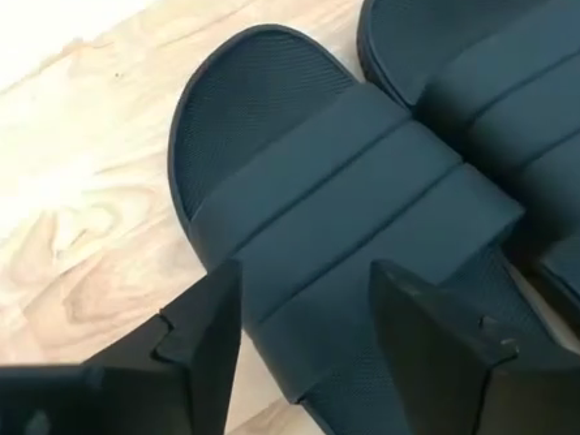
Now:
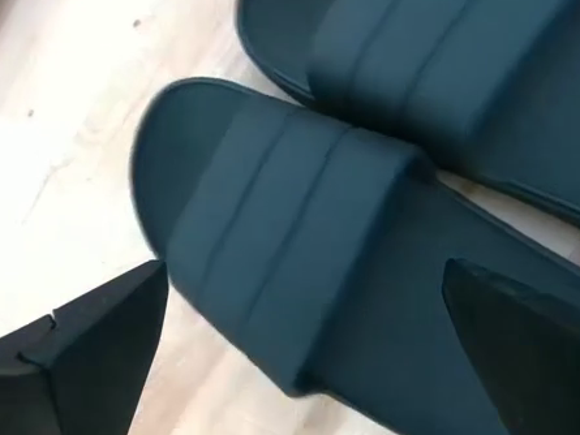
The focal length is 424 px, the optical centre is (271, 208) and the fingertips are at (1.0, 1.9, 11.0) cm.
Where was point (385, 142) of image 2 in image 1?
[496, 193]
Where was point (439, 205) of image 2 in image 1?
[483, 265]
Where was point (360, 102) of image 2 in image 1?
[476, 138]
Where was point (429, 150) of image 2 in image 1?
[519, 218]
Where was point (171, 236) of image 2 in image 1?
[208, 196]
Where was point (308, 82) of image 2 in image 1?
[423, 98]
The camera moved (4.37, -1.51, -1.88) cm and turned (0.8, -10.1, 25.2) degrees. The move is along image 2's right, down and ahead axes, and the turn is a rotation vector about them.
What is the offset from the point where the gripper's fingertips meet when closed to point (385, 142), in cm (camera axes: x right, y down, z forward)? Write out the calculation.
In image 1: (496, 193)
Lens distortion: small
With the camera's turn undone = (496, 193) rotated by (-0.8, 10.1, -25.2) degrees = (568, 75)
Shift in x = 568 - 385 = 183 px
Pixels from centre = 568 - 271 = 297 px
Depth = (focal length × move right - pixels from centre × move ahead) / shift = (424 × 4.37 - 297 × (-1.88)) / 183 = (1852.88 - (-558.36)) / 183 = 2411.24 / 183 = 13.2 cm
Right of the camera = (x - centre x) × depth / focal length = (385 - 271) × 13.2 / 424 = 3.5 cm
Down from the camera = (y - centre y) × depth / focal length = (142 - 208) × 13.2 / 424 = -2.1 cm
Offset = (right, down, depth) - fingertips = (3.5, -2.1, 13.2) - (1.0, 1.9, 11.0) = (2.5, -4.0, 2.2) cm
Is that point where the fingertips would close? no
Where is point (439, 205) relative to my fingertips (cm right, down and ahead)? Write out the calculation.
In image 1: (483, 265)
Lens distortion: small
With the camera's turn undone = (483, 265) rotated by (-0.8, 10.1, -25.2) degrees = (591, 153)
Shift in x = 591 - 439 = 152 px
Pixels from centre = 591 - 271 = 320 px
Depth = (focal length × move right - pixels from centre × move ahead) / shift = (424 × 4.37 - 320 × (-1.88)) / 152 = (1852.88 - (-601.6)) / 152 = 2454.48 / 152 = 16.1 cm
Right of the camera = (x - centre x) × depth / focal length = (439 - 271) × 16.1 / 424 = 6.4 cm
Down from the camera = (y - centre y) × depth / focal length = (205 - 208) × 16.1 / 424 = -0.1 cm
Offset = (right, down, depth) - fingertips = (6.4, -0.1, 16.1) - (1.0, 1.9, 11.0) = (5.4, -2.0, 5.1) cm
Is that point where the fingertips would close? no
